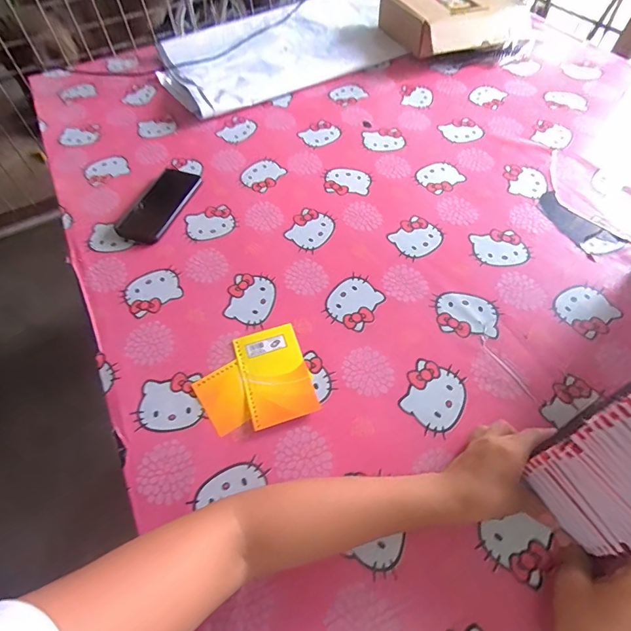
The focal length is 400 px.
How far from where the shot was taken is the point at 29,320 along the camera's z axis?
1.407 metres

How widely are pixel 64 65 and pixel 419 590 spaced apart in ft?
4.342

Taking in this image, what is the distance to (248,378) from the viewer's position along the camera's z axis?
0.494 metres

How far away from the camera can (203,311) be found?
0.556 m

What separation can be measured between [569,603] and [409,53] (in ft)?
3.394

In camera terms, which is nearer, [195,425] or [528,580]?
[528,580]

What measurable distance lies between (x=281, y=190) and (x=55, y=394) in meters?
1.428

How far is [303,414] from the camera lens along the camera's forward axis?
1.534 ft

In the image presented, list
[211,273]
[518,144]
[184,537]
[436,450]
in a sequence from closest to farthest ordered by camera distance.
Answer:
[184,537] → [436,450] → [211,273] → [518,144]

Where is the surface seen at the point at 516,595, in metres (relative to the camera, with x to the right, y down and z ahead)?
(0.189, 0.263, 0.372)

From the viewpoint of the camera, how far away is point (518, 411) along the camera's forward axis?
0.464 metres

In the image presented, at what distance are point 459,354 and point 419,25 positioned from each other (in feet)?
2.498

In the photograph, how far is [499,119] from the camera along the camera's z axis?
0.791 m

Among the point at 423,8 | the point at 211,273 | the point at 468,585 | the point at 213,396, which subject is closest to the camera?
the point at 468,585

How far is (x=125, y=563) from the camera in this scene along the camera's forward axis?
25.9 cm

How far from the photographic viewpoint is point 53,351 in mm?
1519

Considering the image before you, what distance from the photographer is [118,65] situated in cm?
92.2

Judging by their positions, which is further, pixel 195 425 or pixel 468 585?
pixel 195 425

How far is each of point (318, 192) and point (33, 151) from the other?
241.6 cm

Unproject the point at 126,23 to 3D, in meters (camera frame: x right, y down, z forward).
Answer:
(-0.462, -0.714, 0.968)

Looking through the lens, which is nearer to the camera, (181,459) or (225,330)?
(181,459)

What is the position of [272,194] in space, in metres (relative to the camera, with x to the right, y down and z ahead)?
(-0.074, -0.207, 0.679)

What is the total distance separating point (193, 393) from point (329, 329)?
0.192 m
